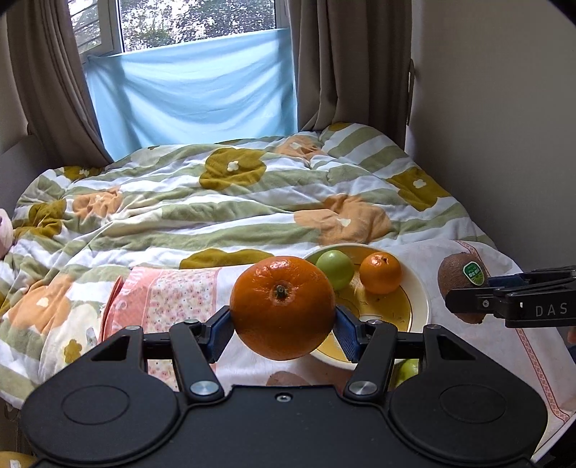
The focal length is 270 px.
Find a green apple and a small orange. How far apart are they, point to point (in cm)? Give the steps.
Green apple: at (337, 269), depth ≈ 35.1 cm
Small orange: at (381, 273), depth ≈ 34.2 cm
Gap across the image ≈ 5.9 cm
Depth gap = 35.1 - 34.2 = 0.9 cm
Distance = √(gap across the image² + depth gap²) = √(5.9² + 0.9²) = 6.0 cm
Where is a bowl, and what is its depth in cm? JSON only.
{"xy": [419, 288], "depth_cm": 34.0}
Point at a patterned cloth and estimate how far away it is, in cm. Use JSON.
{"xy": [173, 299], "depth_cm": 38.2}
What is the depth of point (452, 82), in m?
0.84
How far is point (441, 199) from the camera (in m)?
0.79
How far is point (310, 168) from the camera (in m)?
0.96
